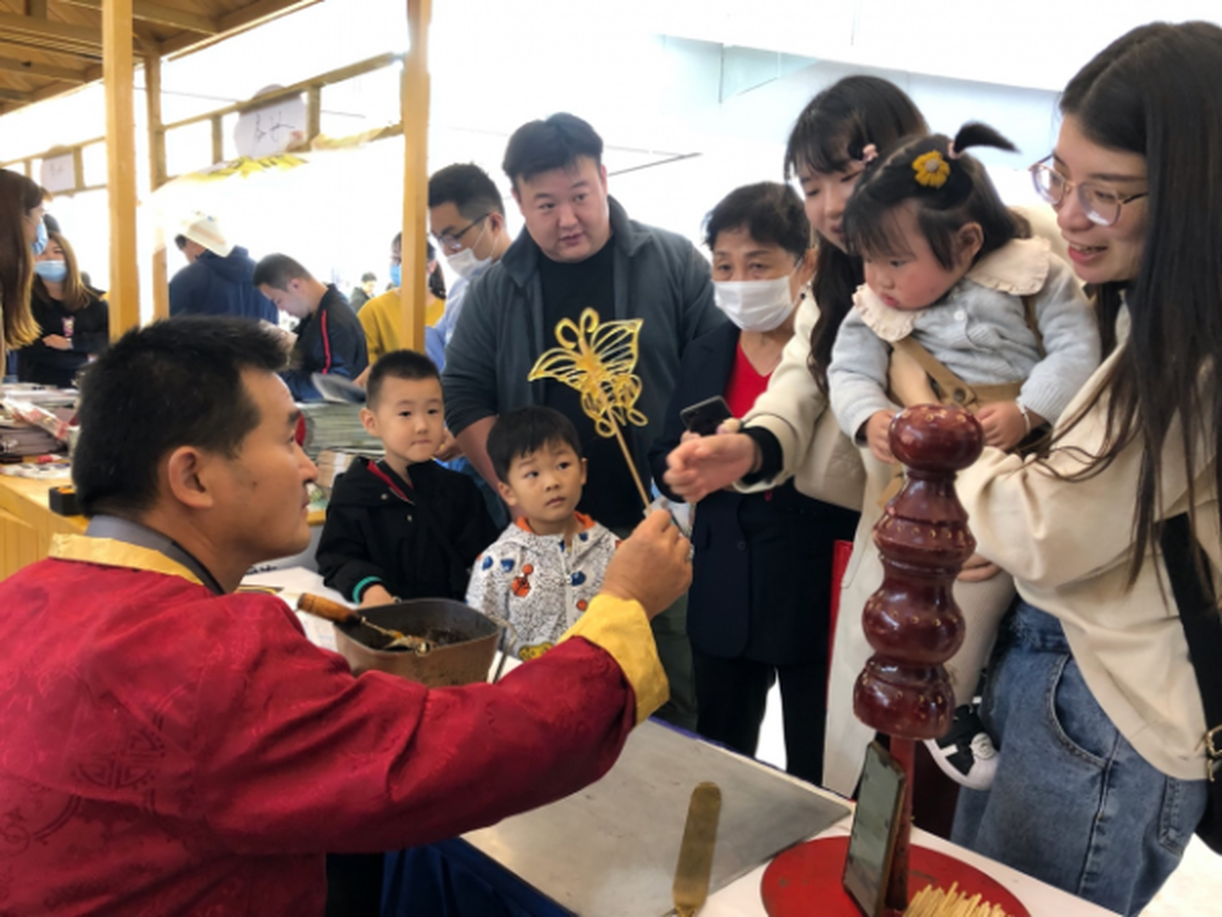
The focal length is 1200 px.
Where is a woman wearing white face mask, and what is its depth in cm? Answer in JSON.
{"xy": [756, 528], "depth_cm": 187.9}
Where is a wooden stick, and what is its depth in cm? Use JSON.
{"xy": [630, 461], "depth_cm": 150.5}
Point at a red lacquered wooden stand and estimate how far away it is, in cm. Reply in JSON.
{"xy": [915, 598], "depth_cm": 110.4}
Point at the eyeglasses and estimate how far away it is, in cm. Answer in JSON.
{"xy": [1086, 194], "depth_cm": 121.6}
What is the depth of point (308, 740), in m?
1.094
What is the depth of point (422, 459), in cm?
229.1
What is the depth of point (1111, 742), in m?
1.248
